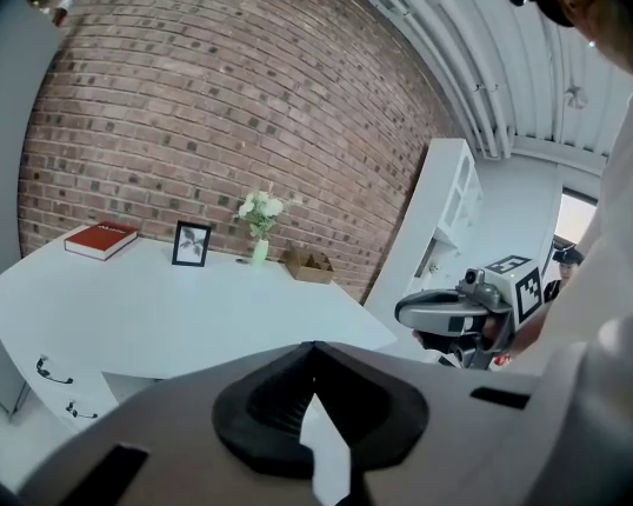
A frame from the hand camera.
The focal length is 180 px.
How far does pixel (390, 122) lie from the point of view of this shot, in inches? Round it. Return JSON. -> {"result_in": 37}
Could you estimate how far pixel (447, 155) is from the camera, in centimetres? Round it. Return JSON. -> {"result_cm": 99}
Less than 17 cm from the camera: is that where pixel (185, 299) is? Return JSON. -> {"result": false}
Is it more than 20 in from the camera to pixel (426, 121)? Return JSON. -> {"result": true}
